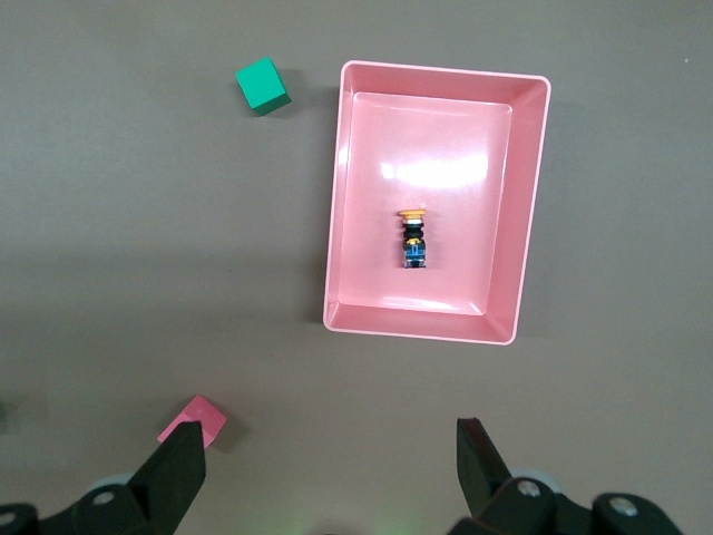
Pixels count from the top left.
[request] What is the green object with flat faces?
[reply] It is a green block, shaped like a cube.
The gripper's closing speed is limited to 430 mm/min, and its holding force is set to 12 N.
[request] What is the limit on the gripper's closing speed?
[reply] 430 mm/min.
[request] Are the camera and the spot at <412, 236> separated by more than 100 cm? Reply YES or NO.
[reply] NO
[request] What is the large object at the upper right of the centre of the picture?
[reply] It is a pink rectangular tray with raised sides.
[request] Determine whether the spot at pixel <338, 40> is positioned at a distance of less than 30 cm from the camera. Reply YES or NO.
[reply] NO
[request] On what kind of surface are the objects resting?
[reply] A plain grey surface.
